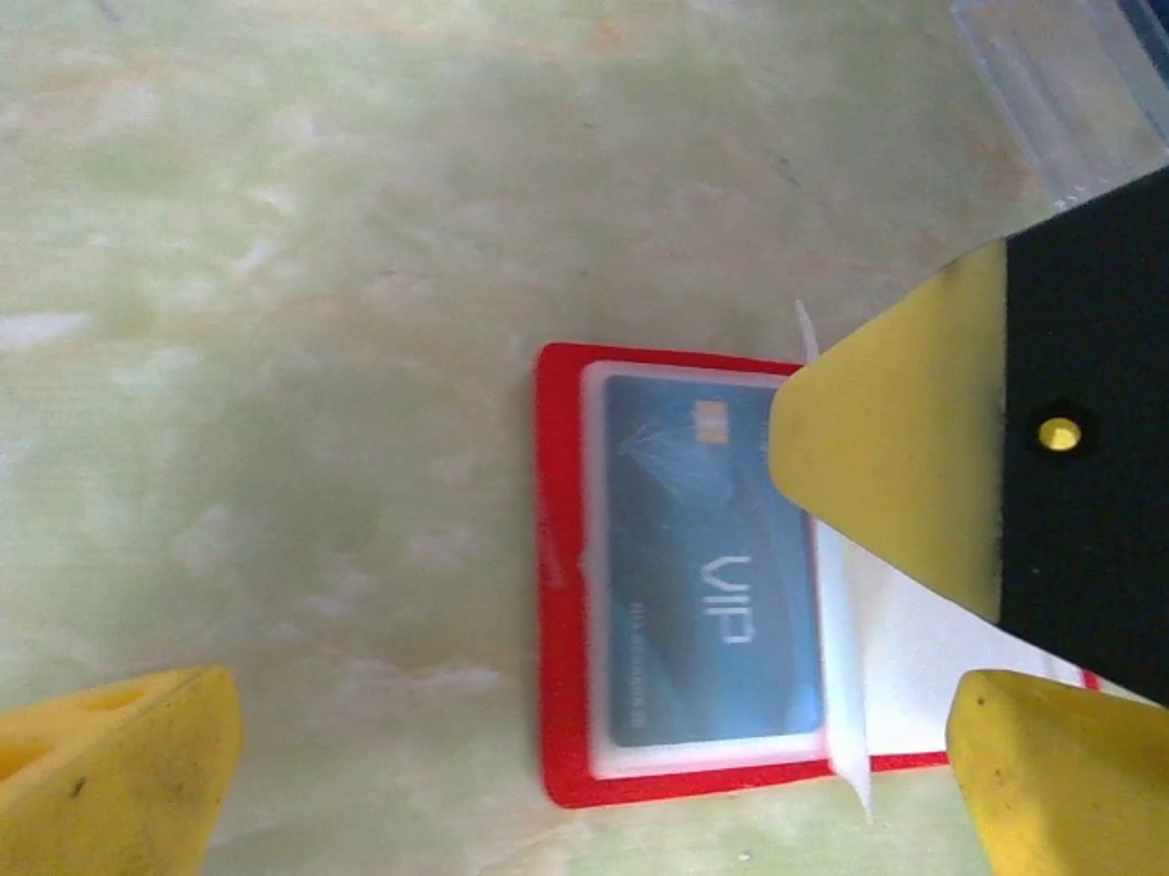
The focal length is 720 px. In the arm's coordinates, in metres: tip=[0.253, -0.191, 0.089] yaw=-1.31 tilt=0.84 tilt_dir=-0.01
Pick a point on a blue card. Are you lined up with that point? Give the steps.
Blue card: at (700, 552)
Spot straight below the gripper: (500, 658)
Error right in the picture ≈ 0.045 m
Error up in the picture ≈ 0.025 m
Picture right, in the arm's axes = (cos(yaw), sin(yaw)) = (cos(-1.31), sin(-1.31)) = (0.258, -0.966)
Picture up, in the arm's axes = (-sin(yaw), cos(yaw)) = (0.966, 0.258)
Move = error right × picture right + error up × picture up = 0.045 × (0.258, -0.966) + 0.025 × (0.966, 0.258) = (0.036, -0.037) m
Goal = tip + move = (0.253, -0.191) + (0.036, -0.037) = (0.289, -0.228) m
Distance to move = √(0.036² + (-0.037)²) = 0.052 m
Lined up (within 0.02 m)? 0.052 ≥ 0.02, so no
